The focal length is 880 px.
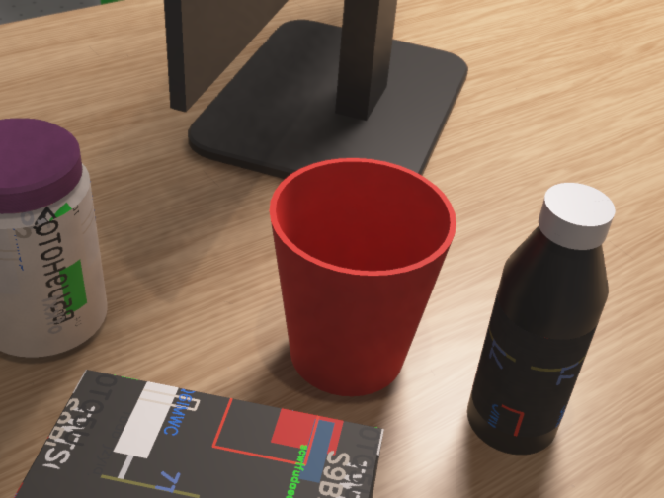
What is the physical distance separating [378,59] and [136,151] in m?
0.186

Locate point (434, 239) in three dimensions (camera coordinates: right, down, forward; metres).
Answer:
(0.052, -0.005, 0.448)

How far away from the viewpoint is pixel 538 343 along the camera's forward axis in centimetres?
39.3

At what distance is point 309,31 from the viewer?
75.8cm

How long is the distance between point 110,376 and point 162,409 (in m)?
0.030

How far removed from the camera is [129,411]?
0.370 m

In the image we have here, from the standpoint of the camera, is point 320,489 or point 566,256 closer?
point 320,489

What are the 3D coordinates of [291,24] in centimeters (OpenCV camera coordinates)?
(-3.5, -19.5, 76.5)

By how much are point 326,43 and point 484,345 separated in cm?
39.1

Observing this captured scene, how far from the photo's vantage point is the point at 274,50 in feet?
2.384

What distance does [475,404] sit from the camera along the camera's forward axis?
1.466 ft

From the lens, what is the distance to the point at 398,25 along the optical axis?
2.628 ft

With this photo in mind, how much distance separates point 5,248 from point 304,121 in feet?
0.930

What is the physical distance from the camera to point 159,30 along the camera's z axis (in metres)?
0.760

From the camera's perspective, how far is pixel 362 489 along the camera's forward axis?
34.8cm

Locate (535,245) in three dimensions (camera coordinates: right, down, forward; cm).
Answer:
(8.9, -0.2, 38.1)

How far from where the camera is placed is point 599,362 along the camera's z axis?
49.8cm

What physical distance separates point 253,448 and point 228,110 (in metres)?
0.349

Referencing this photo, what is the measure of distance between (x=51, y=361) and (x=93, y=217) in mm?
84
